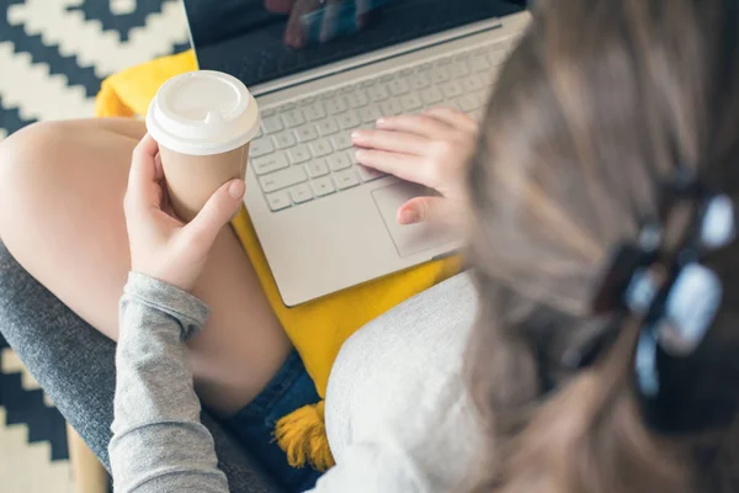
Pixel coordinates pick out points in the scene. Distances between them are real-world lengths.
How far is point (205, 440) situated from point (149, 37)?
0.88 meters

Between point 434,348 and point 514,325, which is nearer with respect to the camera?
point 514,325

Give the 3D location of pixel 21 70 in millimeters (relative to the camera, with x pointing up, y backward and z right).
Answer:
(294, -1184, -583)

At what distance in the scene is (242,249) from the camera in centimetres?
68

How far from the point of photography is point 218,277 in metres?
0.64

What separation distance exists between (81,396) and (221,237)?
186mm

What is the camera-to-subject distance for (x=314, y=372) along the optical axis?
2.12 feet

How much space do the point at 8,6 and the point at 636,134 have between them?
125cm

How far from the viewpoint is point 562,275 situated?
301 mm

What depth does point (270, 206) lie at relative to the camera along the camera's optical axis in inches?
26.9

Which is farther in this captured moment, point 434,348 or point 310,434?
point 310,434

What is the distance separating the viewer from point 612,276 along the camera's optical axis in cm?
27

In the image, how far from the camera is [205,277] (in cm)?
63

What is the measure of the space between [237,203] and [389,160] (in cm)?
18

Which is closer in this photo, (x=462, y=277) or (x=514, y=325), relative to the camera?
(x=514, y=325)

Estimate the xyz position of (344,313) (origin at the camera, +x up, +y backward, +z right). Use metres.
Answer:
(-0.06, -0.66, -0.02)

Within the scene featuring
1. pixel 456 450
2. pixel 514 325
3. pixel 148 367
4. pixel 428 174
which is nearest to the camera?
pixel 514 325

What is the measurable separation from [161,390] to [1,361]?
60cm

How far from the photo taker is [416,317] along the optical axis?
52cm

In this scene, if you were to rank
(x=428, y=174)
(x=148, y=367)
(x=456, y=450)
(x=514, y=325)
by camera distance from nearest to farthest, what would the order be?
(x=514, y=325), (x=456, y=450), (x=148, y=367), (x=428, y=174)

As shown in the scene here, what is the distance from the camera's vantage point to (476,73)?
0.77m

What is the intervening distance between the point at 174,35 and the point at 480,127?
1.01 meters

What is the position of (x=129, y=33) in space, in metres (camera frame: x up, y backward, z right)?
(0.37, -1.22, -0.41)
